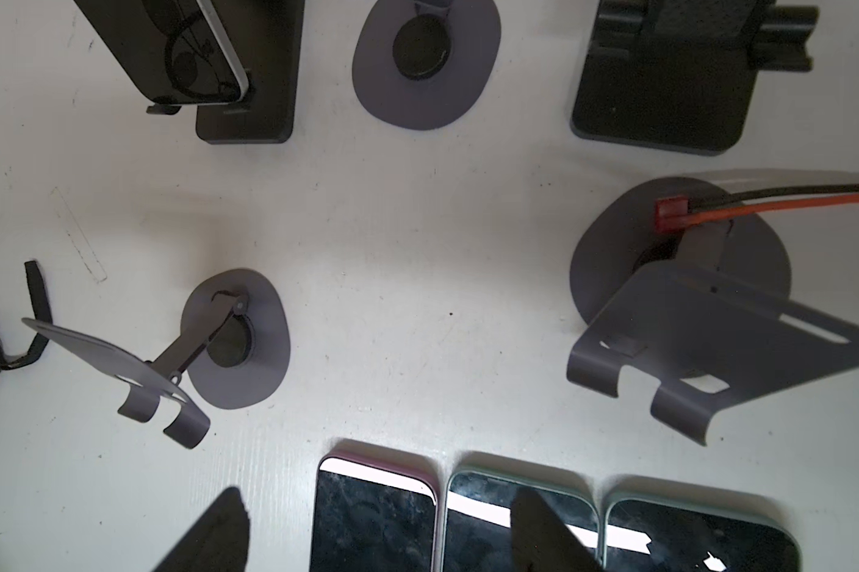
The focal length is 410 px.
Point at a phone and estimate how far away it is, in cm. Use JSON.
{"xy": [374, 513], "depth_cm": 22.4}
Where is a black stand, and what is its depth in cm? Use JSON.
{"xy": [688, 28], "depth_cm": 15.2}
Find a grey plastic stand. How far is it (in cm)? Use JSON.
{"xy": [232, 307], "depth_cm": 25.0}
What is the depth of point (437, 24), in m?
0.226
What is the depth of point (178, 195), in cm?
28.7
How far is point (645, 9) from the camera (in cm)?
15.5
